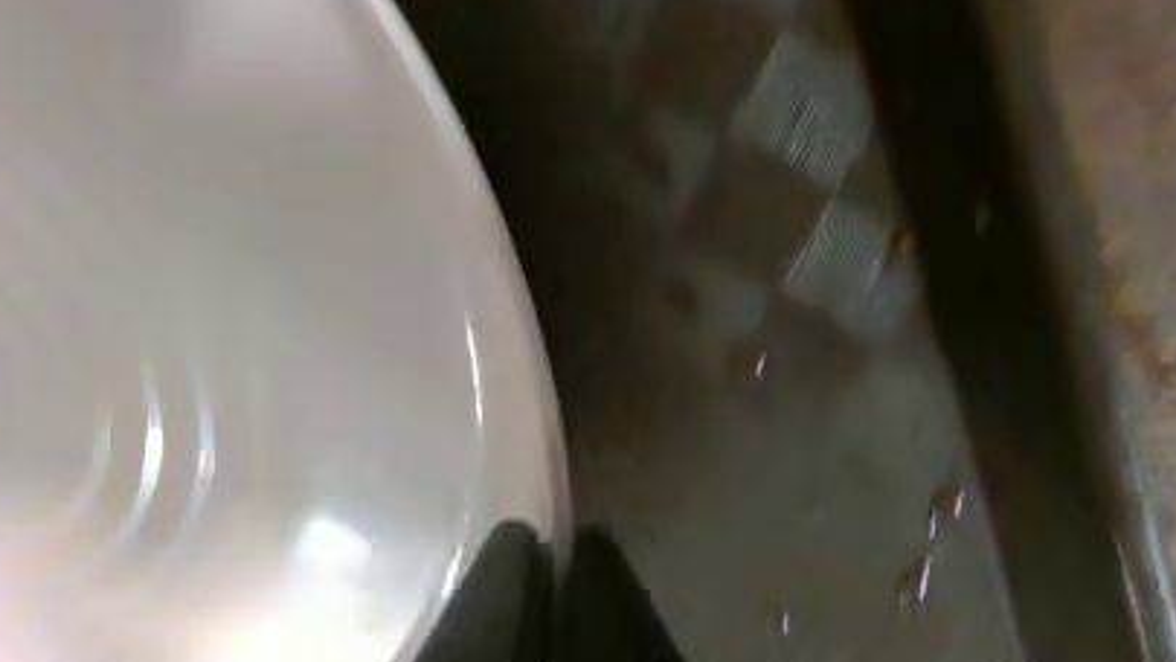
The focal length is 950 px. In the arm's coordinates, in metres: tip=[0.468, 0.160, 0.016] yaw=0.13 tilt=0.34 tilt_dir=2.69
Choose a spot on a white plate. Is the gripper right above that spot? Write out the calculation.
White plate: pixel (71, 239)
Going straight down, the gripper lands at: (603, 459)
Gap right in the image ≈ -0.067 m
Gap up in the image ≈ 0.025 m
Image right, in the arm's axes = (cos(yaw), sin(yaw)) = (cos(0.13), sin(0.13)) = (0.992, 0.130)
Image up, in the arm's axes = (-sin(yaw), cos(yaw)) = (-0.130, 0.992)
Move = gap right · image right + gap up · image up = -0.067 · (0.992, 0.130) + 0.025 · (-0.130, 0.992) = (-0.070, 0.016) m
Target = tip + move = (0.468, 0.160) + (-0.070, 0.016) = (0.398, 0.176) m
Length of the move = √((-0.070)² + 0.016²) = 0.072 m
Lined up (within 0.02 m)? 0.072 ≥ 0.02, so no
